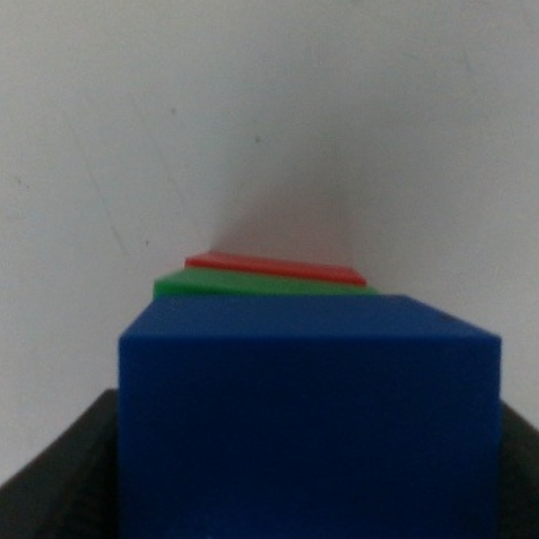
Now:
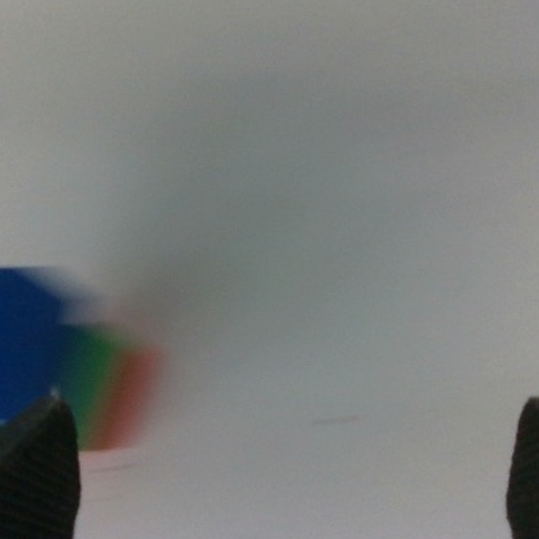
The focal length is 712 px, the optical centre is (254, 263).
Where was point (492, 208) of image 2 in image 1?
out of view
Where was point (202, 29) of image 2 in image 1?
out of view
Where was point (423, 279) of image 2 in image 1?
out of view
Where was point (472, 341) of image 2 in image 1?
out of view
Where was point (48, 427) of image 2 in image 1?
on the gripper
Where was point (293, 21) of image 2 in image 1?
out of view
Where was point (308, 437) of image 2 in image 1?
out of view
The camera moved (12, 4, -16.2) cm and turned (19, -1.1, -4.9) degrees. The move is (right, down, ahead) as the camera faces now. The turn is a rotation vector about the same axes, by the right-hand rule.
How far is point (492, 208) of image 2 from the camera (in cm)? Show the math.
In image 1: out of view, so can't triangulate
Depth ≈ 40.3 cm
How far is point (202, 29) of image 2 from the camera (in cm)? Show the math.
In image 1: out of view, so can't triangulate
Depth ≈ 44.2 cm
